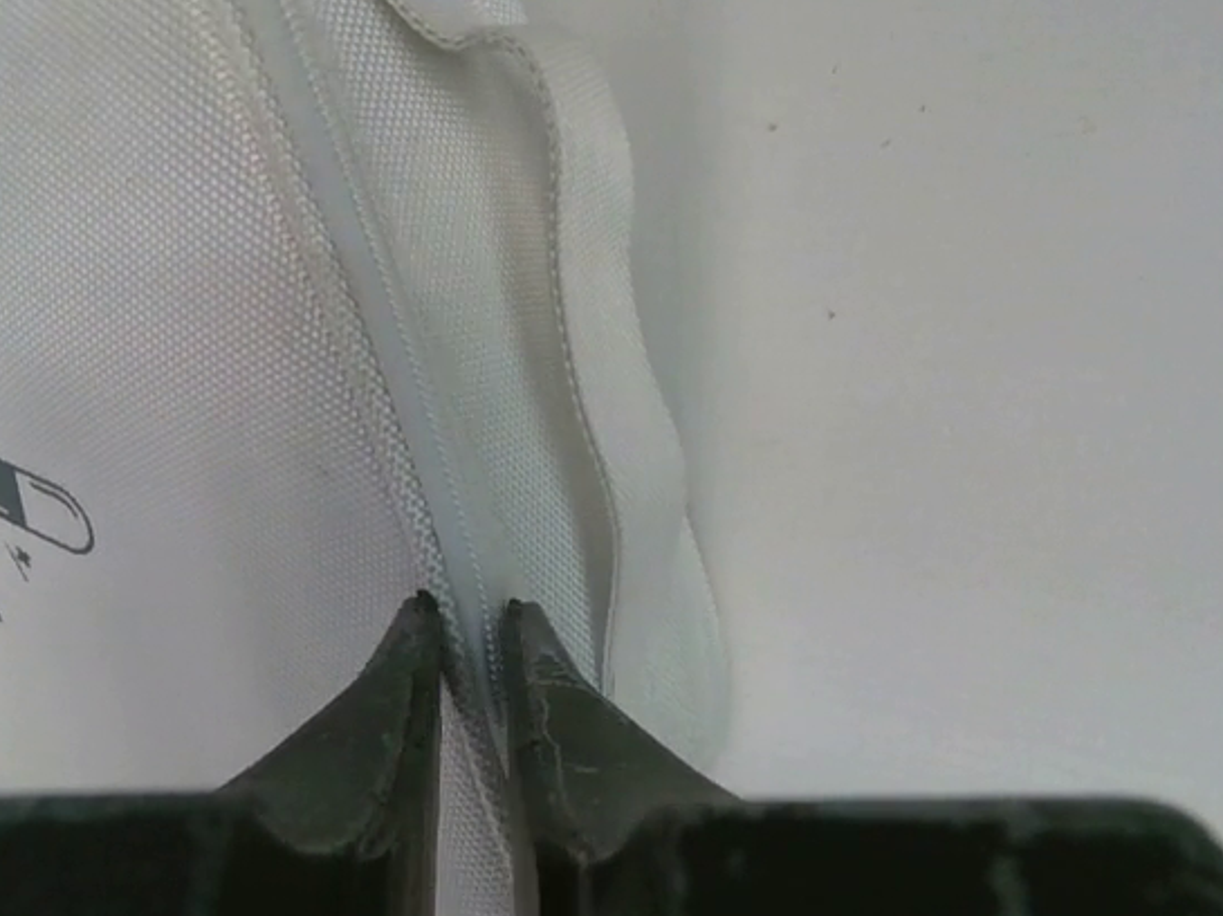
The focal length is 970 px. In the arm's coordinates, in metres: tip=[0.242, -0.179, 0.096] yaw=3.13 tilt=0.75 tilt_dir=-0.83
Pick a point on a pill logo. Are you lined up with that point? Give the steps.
Pill logo: pixel (10, 490)
Where the gripper would land if it went straight down: (530, 582)
Error right in the image: about -0.125 m
Error up in the image: about -0.002 m
Image right, in the arm's axes = (cos(yaw), sin(yaw)) = (cos(3.13), sin(3.13)) = (-1.000, 0.012)
Image up, in the arm's axes = (-sin(yaw), cos(yaw)) = (-0.012, -1.000)
Move = error right * image right + error up * image up = -0.125 * (-1.000, 0.012) + (-0.002) * (-0.012, -1.000) = (0.125, 0.001) m
Goal = tip + move = (0.242, -0.179) + (0.125, 0.001) = (0.367, -0.178) m
Distance to move = sqrt(0.125^2 + 0.001^2) = 0.125 m
Lined up (within 0.02 m)? 0.125 >= 0.02, so no
